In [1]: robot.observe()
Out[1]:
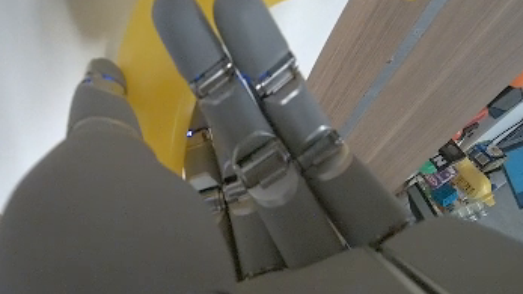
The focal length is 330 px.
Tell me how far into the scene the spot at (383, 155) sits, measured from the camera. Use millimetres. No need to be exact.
Approx. 492 mm.
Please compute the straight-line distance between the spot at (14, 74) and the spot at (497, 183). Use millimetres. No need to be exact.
Approx. 2096 mm.
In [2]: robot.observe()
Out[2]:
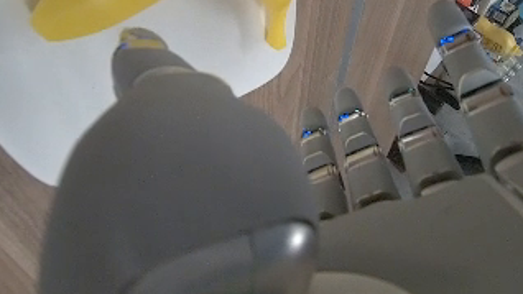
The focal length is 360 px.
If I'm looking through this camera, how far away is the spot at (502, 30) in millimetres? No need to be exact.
Approx. 1176 mm.
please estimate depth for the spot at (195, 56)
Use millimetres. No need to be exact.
Approx. 265 mm.
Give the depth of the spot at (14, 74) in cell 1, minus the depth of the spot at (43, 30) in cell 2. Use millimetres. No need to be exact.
-41 mm.
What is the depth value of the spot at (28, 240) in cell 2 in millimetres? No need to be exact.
Approx. 286 mm.
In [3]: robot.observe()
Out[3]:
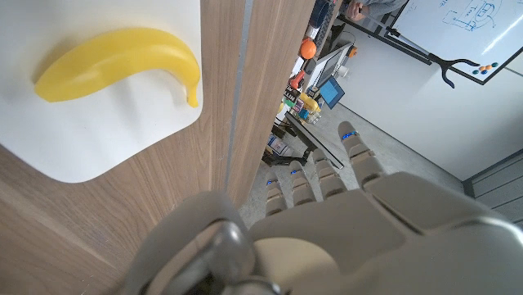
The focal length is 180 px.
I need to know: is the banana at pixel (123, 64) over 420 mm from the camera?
No.
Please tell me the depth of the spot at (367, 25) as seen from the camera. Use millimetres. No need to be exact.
Approx. 1623 mm.
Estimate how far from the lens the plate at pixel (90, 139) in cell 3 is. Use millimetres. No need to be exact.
Approx. 215 mm.
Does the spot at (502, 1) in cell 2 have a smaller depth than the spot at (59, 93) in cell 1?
No.
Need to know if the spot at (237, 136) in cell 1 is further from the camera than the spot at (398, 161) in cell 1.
No.
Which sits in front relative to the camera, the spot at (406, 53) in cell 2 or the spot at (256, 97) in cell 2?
The spot at (256, 97) in cell 2.
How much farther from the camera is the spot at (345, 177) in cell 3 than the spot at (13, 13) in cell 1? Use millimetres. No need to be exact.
1524 mm.
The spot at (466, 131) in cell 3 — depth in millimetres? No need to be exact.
Approx. 1799 mm.
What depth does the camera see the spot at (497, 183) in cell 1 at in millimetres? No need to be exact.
Approx. 1849 mm.
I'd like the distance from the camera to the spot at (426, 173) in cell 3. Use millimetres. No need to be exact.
Approx. 1992 mm.
